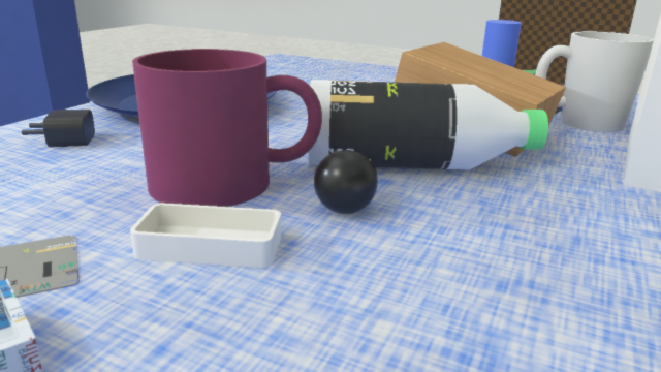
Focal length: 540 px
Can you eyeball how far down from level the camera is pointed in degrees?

23°

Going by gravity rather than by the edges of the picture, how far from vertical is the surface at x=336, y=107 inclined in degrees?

37°

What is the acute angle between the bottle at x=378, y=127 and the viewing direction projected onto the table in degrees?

89°

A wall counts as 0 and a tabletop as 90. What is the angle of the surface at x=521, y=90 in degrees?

78°

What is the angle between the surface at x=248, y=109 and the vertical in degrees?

0°

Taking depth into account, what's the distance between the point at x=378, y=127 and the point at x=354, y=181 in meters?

0.074 metres

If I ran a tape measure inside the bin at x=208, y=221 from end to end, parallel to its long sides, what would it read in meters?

0.070 metres

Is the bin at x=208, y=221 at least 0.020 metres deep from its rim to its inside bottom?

No

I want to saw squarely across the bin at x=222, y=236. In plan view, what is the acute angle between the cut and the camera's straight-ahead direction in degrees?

5°

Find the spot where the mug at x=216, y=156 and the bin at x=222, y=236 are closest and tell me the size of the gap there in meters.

0.025 metres

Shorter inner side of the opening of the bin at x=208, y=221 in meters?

0.033 metres

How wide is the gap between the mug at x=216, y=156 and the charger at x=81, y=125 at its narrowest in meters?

0.091 metres

